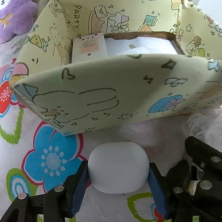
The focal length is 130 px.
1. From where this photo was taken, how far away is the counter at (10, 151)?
12.5 centimetres
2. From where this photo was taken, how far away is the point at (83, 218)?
9.8 centimetres
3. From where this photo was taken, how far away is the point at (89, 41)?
15.7 centimetres
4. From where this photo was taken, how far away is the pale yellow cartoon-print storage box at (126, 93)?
7.0 centimetres
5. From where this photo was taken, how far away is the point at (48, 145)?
12.9 centimetres
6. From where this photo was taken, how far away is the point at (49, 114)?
7.7 centimetres
